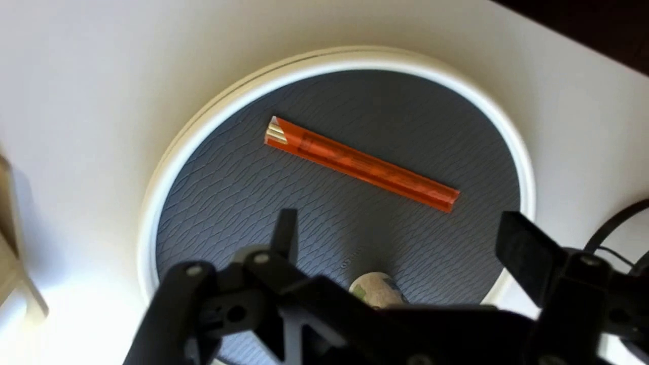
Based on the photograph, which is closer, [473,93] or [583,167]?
[473,93]

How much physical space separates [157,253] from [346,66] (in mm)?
260

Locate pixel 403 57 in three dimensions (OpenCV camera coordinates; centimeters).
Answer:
(6.8, -11.4, 33.4)

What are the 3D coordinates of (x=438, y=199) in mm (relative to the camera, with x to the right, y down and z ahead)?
(123, 17, 414)

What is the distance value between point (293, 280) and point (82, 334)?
1.435ft

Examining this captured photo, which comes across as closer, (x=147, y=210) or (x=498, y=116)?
(x=147, y=210)

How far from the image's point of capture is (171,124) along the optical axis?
337 mm

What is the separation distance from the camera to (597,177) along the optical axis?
470 mm

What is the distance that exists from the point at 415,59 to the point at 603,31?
0.223 meters

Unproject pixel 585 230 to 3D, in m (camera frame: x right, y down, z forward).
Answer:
(0.351, 0.063, 0.506)

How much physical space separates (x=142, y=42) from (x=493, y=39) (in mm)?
319

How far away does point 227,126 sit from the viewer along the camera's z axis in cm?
33.1

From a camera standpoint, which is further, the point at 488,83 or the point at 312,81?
the point at 488,83

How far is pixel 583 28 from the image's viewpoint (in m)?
0.384

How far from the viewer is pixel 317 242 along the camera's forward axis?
1.353 ft

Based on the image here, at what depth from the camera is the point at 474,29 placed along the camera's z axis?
356mm

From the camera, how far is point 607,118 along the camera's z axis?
434mm

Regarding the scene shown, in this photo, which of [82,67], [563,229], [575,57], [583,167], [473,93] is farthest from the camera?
[563,229]

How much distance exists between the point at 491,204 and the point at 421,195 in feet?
0.294

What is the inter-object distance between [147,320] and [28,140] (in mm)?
321

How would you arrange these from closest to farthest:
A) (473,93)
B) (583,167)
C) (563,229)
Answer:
1. (473,93)
2. (583,167)
3. (563,229)

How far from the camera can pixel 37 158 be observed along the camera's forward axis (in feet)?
1.069

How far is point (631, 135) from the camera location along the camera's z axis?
0.452 metres
